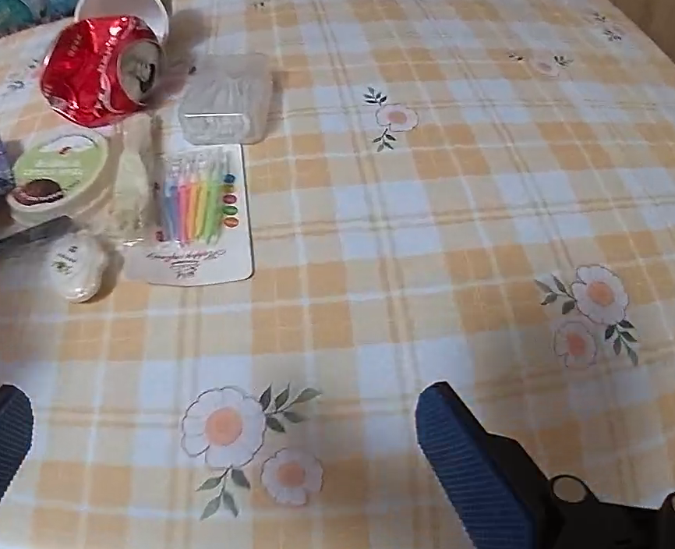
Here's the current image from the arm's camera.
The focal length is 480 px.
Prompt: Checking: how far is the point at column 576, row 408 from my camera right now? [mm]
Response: Approximately 212 millimetres.

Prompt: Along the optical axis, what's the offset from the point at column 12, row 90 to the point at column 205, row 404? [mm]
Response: Approximately -158 millimetres.

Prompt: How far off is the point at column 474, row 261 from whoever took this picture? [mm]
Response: Approximately 258 millimetres.

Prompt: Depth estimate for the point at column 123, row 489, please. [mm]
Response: Approximately 187 millimetres.

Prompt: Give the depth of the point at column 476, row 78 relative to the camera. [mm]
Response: Approximately 352 millimetres.

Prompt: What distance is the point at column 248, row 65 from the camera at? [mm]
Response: Approximately 346 millimetres.

